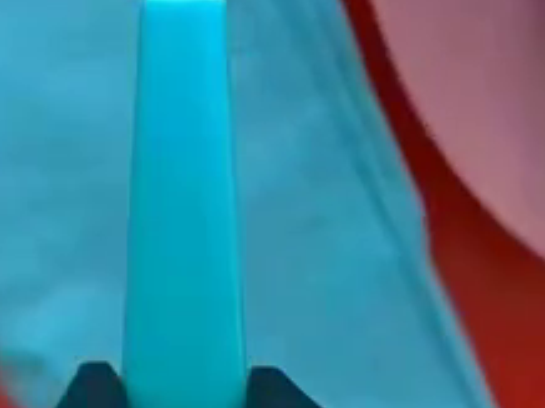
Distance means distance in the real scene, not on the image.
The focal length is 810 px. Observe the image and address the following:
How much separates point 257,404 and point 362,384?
136mm

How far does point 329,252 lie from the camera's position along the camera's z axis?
0.214 meters

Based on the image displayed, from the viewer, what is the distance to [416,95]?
0.688ft

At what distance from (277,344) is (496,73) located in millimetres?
90

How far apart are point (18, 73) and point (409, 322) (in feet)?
0.400

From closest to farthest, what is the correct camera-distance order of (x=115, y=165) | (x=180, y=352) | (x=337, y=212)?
(x=180, y=352), (x=115, y=165), (x=337, y=212)

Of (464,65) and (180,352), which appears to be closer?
(180,352)

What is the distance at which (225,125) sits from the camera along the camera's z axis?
97 millimetres

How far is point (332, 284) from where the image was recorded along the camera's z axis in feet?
0.708

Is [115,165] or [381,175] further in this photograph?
[381,175]

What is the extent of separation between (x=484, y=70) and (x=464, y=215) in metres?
0.041

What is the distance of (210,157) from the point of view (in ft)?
0.316

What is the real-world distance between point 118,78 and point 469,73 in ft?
0.295

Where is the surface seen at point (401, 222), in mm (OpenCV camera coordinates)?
(33, 5, 221)

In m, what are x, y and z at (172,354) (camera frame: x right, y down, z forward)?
(-0.012, 0.018, 0.095)

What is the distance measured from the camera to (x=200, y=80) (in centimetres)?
9.6

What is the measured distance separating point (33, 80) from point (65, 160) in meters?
0.020

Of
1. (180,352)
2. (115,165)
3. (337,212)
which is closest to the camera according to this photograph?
(180,352)

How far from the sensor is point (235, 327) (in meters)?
0.097

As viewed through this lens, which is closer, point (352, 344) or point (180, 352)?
point (180, 352)

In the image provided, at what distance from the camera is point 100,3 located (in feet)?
0.605

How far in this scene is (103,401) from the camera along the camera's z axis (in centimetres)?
9.0

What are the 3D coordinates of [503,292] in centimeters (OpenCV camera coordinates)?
(6.6, 2.6, 24.7)
